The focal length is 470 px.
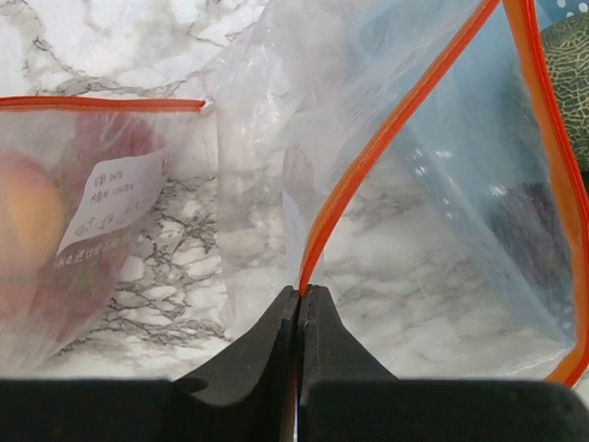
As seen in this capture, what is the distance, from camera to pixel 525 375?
407 mm

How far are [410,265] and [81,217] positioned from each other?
260mm

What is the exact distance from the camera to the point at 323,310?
0.385 ft

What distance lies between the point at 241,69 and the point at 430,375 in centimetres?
30.9

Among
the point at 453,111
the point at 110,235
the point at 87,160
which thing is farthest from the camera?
the point at 453,111

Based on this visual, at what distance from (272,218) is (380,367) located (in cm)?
32.2

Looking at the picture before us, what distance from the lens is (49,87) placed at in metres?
0.394

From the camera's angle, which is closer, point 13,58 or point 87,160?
point 87,160

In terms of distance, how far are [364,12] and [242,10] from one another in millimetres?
103

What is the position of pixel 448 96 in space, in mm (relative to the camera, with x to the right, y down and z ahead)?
(125, -100, 377)

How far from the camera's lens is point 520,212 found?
1.255ft

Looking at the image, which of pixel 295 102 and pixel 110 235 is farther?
pixel 295 102

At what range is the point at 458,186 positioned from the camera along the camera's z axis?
0.375m

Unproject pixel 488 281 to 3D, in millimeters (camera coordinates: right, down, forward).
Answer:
(173, 54, 409)

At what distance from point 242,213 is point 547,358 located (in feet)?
0.990

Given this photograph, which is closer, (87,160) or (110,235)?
(87,160)

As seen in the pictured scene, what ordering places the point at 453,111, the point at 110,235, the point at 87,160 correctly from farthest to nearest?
the point at 453,111
the point at 110,235
the point at 87,160

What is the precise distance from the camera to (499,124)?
14.93 inches

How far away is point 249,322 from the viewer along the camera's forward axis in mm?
395

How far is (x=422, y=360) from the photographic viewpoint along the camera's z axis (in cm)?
40.2

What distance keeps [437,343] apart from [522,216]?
131mm

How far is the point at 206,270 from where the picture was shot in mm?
395

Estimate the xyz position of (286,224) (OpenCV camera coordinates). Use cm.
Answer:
(-0.7, 0.3, 40.0)
